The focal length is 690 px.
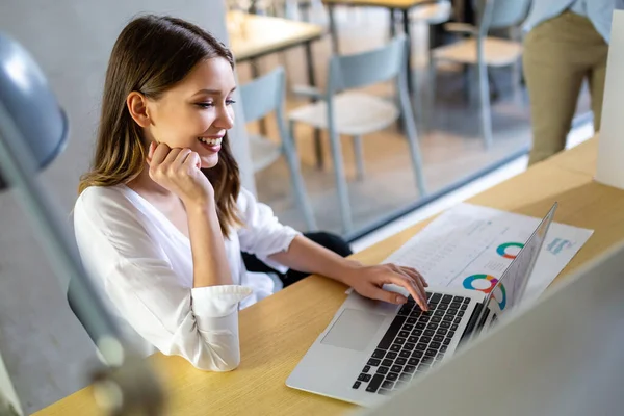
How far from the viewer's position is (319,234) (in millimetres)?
1633

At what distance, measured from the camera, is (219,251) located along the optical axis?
44.8 inches

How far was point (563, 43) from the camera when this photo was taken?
2000mm

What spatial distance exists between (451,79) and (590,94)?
2.52 m

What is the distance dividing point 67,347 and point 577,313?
188 centimetres

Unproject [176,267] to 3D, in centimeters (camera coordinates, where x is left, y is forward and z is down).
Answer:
(25, 127, 11)

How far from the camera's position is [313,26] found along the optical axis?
3381mm

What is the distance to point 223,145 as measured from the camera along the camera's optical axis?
1.38 metres

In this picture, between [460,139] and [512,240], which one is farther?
[460,139]

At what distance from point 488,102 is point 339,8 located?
265 centimetres

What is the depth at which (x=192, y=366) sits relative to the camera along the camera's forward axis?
109 cm

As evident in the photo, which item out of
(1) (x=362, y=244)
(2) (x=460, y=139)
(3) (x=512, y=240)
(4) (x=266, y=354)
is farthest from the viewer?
(2) (x=460, y=139)

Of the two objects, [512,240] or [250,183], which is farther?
[250,183]

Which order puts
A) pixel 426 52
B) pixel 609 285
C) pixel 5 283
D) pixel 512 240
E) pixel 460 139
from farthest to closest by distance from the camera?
pixel 426 52 > pixel 460 139 > pixel 5 283 > pixel 512 240 > pixel 609 285

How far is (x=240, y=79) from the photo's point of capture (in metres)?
4.56

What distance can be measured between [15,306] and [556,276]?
1.54 m

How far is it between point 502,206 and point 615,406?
3.00 feet

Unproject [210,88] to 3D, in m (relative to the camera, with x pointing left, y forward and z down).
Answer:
(0.17, 1.18, -0.20)

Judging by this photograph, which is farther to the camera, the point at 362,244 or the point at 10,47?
the point at 362,244

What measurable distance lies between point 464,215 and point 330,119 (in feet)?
4.97

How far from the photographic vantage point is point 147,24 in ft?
3.83

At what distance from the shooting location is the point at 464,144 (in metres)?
3.70

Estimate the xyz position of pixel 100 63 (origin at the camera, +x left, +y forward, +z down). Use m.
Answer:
(0.60, 1.98, -0.41)
